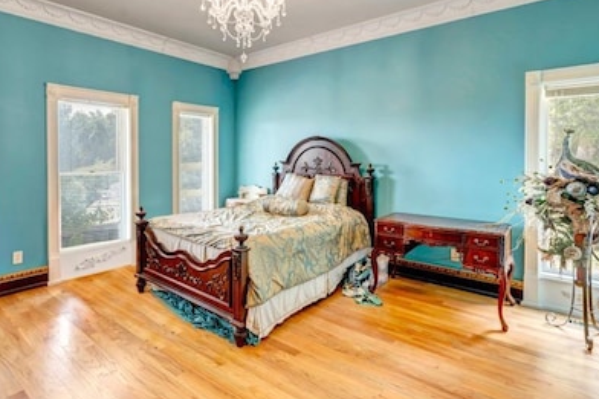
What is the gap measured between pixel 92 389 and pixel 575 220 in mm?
3286

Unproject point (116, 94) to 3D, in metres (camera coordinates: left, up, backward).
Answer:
(2.18, 1.27, -3.85)

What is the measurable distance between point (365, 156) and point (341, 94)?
0.86 meters

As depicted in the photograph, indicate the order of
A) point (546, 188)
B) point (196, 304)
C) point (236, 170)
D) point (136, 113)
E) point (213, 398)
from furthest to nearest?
point (236, 170)
point (136, 113)
point (196, 304)
point (546, 188)
point (213, 398)

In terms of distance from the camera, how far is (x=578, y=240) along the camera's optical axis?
2.61m

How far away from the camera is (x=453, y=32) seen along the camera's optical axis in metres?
3.42

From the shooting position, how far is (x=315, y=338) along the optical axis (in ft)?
9.02

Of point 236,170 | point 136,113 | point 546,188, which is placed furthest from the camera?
point 236,170

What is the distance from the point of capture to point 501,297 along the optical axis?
2816mm

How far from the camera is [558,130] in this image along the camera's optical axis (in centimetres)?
310

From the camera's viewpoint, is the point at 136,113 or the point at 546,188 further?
the point at 136,113

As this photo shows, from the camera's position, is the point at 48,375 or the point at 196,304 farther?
the point at 196,304

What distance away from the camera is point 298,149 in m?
4.66

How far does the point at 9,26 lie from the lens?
3.01 m

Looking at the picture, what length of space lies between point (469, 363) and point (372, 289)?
1.18m

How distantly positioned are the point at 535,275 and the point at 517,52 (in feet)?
6.59

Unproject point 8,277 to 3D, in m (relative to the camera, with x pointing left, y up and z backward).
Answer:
(2.82, -0.72, -3.28)

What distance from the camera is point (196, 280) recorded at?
9.64 feet

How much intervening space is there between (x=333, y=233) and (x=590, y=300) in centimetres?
195

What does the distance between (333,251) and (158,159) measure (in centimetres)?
259

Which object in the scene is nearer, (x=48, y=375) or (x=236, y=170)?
(x=48, y=375)

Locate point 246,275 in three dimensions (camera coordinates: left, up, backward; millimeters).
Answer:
(403, -536, -2617)

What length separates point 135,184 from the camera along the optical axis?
13.7ft
